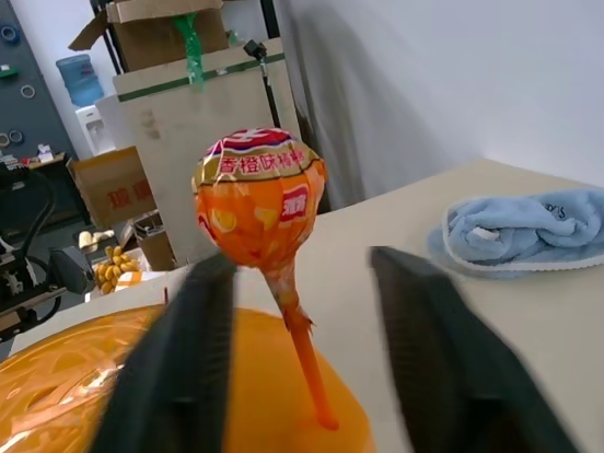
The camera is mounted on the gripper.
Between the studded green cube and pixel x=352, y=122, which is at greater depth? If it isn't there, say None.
None
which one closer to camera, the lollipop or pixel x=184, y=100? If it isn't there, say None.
lollipop
